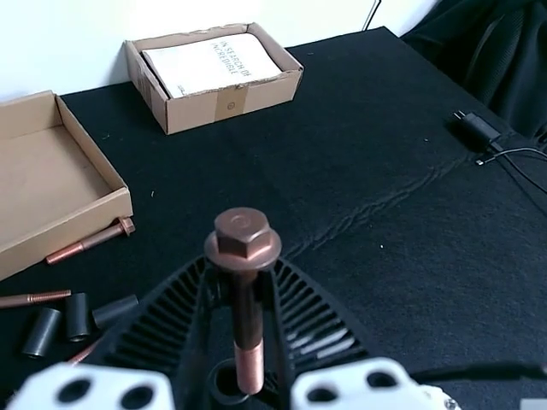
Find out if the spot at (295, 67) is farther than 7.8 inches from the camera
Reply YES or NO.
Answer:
YES.
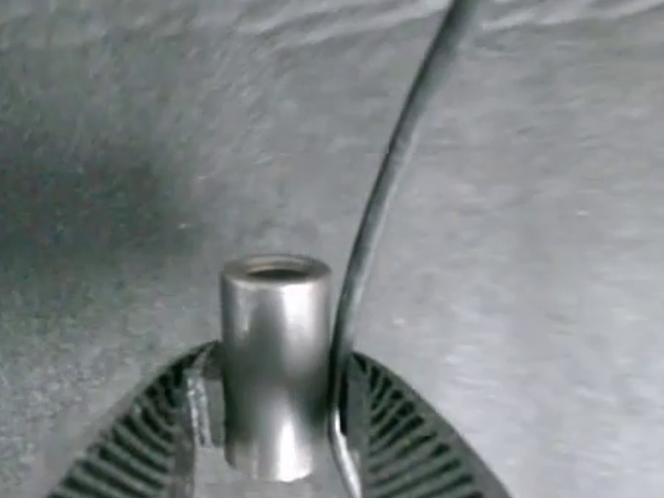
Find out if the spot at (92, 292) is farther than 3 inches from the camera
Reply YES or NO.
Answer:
YES.
